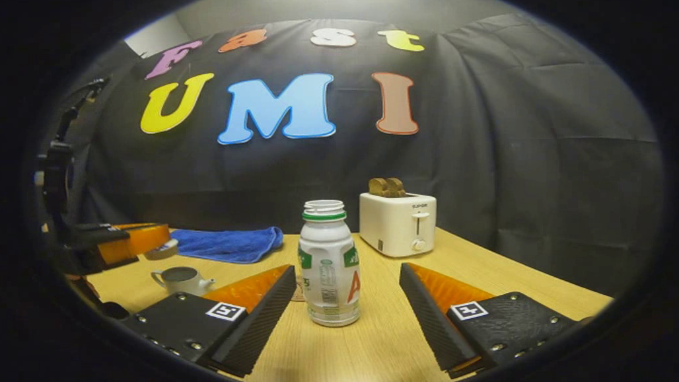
Question: Can you tell how far the light wooden table at (375, 345) is from the camera (cm)? Use a full sentence.
Answer: The light wooden table at (375, 345) appears at a camera distance of 16.1 cm.

Question: Depth to the spot at pixel (251, 205), please. Answer in cm. Use a full sentence.
Answer: The estimated depth of the spot at pixel (251, 205) from the camera is 57.2 cm.

Question: what is distance of the spot at pixel (316, 319) to the camera
Answer in cm. Use a full sentence.
Answer: The z-distance from the camera to the spot at pixel (316, 319) is 20.4 cm.

